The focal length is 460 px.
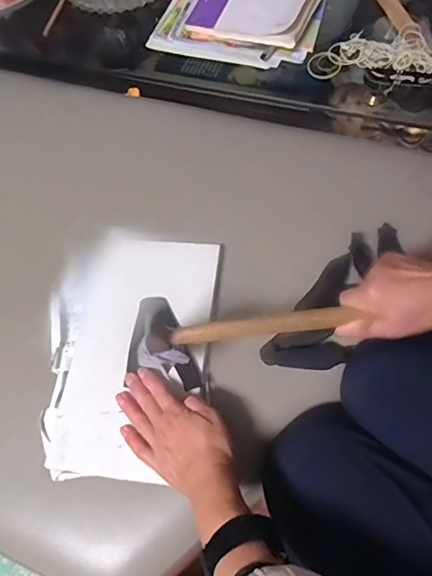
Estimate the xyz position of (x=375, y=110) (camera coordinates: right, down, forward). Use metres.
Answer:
(0.279, -0.311, 0.787)

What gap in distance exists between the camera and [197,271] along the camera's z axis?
1.956 ft

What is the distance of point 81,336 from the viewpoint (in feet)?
1.97

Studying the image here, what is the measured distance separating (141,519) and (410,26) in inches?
28.29

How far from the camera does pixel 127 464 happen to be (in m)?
0.52

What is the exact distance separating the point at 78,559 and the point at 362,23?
1230 mm

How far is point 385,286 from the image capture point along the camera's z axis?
428 millimetres

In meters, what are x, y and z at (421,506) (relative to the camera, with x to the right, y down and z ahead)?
(0.188, 0.197, 0.428)

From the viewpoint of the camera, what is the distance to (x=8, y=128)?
0.84 m

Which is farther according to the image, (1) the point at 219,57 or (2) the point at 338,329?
(1) the point at 219,57

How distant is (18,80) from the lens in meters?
0.83

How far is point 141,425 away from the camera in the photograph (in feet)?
1.70

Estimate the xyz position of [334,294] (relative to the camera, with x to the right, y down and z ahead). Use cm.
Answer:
(14.4, 0.7, 56.0)

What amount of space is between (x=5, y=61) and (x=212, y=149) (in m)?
0.57

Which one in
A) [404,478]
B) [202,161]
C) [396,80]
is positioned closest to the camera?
[404,478]

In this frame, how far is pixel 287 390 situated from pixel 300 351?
1.83 inches

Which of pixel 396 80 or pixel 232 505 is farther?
pixel 396 80

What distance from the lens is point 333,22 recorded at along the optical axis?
3.606 ft

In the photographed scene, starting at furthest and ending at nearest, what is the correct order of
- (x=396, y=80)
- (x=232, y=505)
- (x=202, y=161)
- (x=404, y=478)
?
(x=202, y=161) → (x=396, y=80) → (x=404, y=478) → (x=232, y=505)

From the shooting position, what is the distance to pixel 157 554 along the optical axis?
20.29 inches

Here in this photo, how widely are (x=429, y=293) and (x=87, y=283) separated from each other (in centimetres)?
42.4

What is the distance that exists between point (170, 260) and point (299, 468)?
298mm

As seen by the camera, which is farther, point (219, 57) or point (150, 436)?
point (219, 57)
